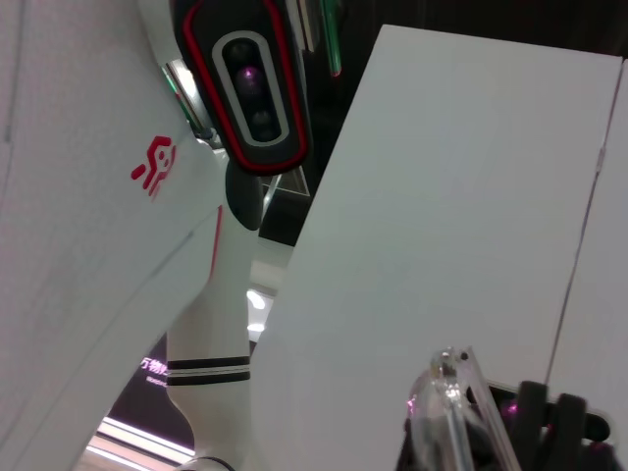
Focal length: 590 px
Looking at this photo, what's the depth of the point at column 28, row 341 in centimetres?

24.4 centimeters

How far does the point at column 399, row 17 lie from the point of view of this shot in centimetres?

308.6 centimeters

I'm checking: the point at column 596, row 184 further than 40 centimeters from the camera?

Yes

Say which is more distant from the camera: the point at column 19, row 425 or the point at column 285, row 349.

The point at column 285, row 349

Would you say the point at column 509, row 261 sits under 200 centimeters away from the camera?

Yes

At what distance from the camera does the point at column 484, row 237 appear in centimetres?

79.6 centimeters

